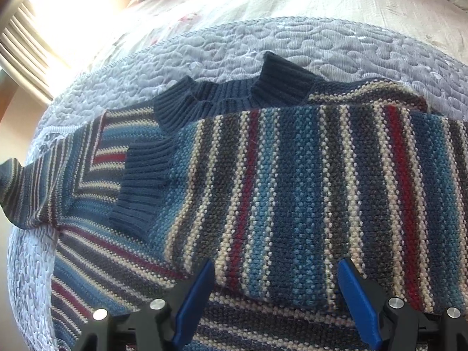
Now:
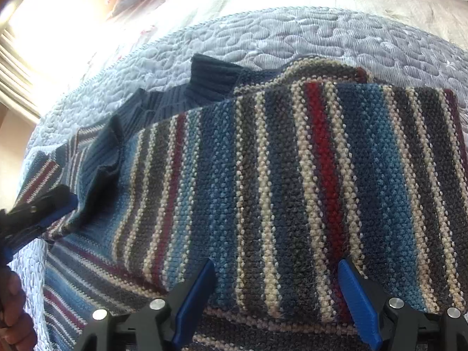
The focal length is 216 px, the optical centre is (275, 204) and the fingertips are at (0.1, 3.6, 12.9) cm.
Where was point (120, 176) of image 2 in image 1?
[173, 167]
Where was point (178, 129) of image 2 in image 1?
[251, 126]
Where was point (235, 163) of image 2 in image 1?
[322, 170]
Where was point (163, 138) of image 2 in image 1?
[232, 132]
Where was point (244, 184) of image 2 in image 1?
[332, 190]
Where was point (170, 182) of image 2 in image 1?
[243, 180]
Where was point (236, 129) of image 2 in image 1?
[321, 136]
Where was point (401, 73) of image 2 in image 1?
[446, 103]
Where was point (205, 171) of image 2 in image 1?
[288, 173]
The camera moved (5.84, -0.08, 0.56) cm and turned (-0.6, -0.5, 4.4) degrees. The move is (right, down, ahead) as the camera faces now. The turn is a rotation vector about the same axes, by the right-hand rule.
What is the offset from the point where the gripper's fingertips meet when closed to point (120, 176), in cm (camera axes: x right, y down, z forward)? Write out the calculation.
Match in image 1: (173, 167)
Lens distortion: too large to triangulate
Estimated depth ≈ 16.6 cm
Right of the camera ≈ -14.8 cm
Down from the camera ≈ -2.7 cm
From the fingertips = (right, down, depth) - fingertips = (-14.8, -2.7, 16.6) - (0.1, 3.6, 12.9) = (-14.9, -6.3, 3.7) cm
Between the fingers? no
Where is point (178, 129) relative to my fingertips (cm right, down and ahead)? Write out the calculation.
Match in image 1: (251, 126)
Lens distortion: too large to triangulate
Estimated depth ≈ 15.9 cm
Right of the camera ≈ -8.1 cm
Down from the camera ≈ -6.2 cm
From the fingertips = (right, down, depth) - fingertips = (-8.1, -6.2, 15.9) - (0.1, 3.6, 12.9) = (-8.2, -9.8, 3.0) cm
Between the fingers? no
